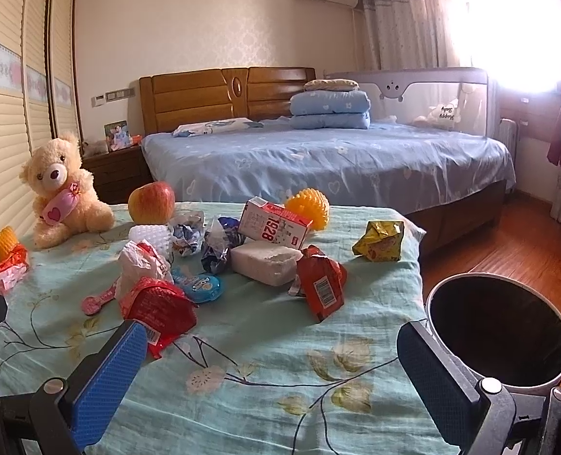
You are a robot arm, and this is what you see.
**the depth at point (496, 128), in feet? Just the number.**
4.8

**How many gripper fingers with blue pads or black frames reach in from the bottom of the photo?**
two

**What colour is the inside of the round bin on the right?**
black

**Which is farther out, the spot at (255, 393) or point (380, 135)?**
point (380, 135)

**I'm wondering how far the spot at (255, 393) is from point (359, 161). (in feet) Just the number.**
2.5

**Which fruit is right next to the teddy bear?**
apple

